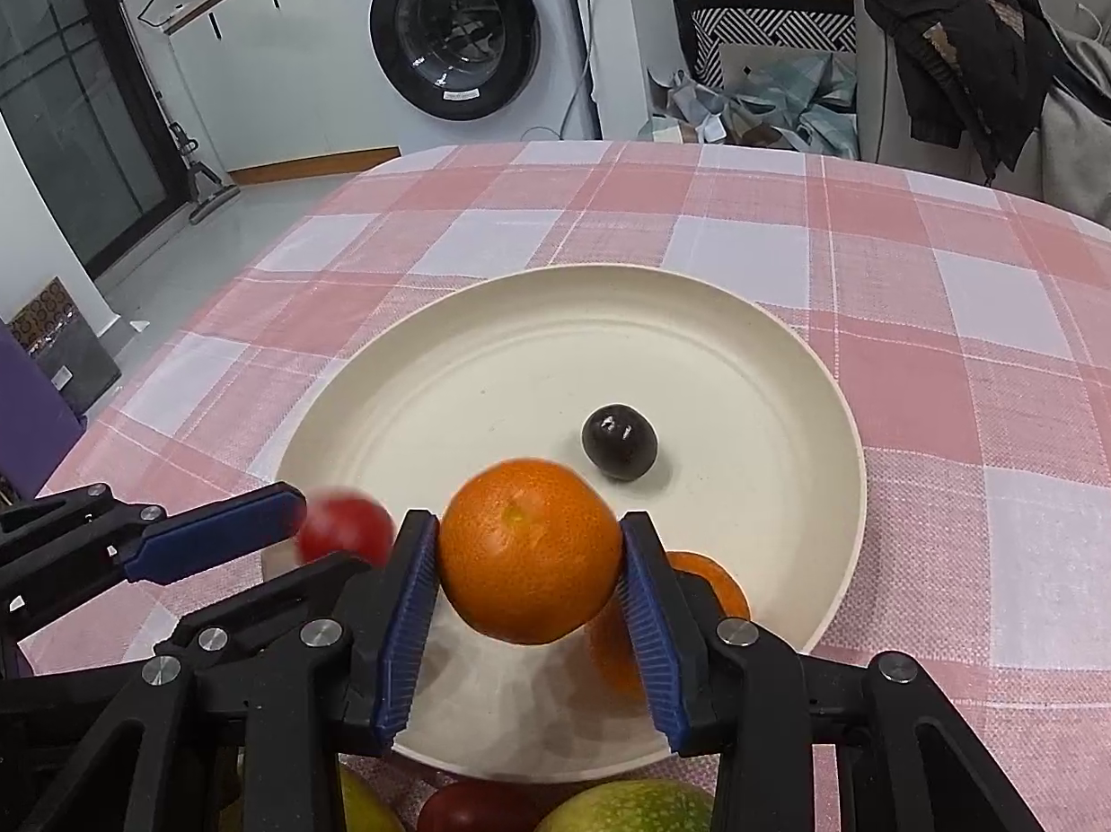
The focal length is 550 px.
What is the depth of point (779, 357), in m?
0.182
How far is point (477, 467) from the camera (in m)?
0.198
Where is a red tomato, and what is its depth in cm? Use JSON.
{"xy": [345, 530], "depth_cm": 14.5}
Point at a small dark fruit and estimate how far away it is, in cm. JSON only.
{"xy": [619, 441], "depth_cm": 17.1}
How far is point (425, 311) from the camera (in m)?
0.233
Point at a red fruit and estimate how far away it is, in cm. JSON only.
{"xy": [480, 820], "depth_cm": 9.7}
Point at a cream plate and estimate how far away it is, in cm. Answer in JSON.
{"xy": [771, 349], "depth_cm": 18.5}
